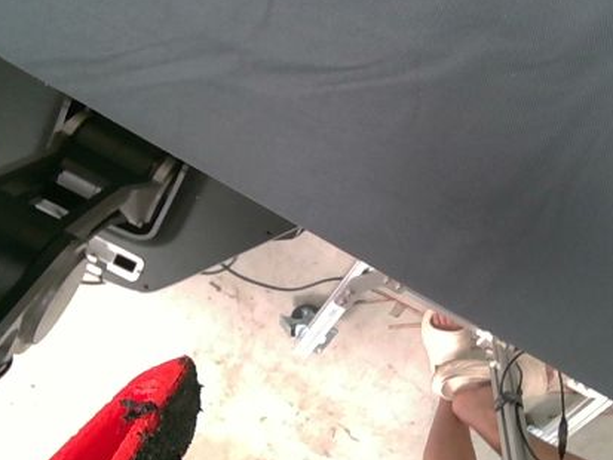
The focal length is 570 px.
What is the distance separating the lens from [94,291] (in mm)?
1538

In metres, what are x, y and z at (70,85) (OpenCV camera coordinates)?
(-0.113, -0.070, 0.286)

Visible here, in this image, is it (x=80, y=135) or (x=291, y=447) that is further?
(x=291, y=447)

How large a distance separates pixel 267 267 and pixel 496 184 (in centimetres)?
119.8

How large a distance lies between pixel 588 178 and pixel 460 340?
1.075 m

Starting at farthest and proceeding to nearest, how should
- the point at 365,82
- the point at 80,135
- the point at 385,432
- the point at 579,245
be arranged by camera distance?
1. the point at 385,432
2. the point at 80,135
3. the point at 579,245
4. the point at 365,82

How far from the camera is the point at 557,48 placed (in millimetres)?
244

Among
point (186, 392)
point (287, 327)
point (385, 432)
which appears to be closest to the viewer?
point (186, 392)

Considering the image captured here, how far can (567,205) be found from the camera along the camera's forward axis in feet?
0.917

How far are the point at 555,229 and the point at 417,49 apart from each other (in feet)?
0.390

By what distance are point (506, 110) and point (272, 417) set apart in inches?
62.50

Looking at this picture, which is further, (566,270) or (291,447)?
(291,447)

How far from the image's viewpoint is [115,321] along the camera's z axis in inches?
62.24

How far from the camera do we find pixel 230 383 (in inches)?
65.46

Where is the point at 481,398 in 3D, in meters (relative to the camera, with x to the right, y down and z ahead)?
(0.360, 0.347, 1.144)

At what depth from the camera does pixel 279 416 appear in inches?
67.23

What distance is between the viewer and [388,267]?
12.28 inches

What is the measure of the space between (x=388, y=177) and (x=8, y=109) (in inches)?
35.19

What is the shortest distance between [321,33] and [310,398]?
1.517 m

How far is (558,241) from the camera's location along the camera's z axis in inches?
11.40

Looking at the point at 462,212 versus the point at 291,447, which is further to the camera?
the point at 291,447

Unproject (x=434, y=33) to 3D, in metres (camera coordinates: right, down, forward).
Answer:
(0.057, -0.089, 0.250)

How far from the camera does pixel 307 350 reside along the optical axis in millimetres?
1409
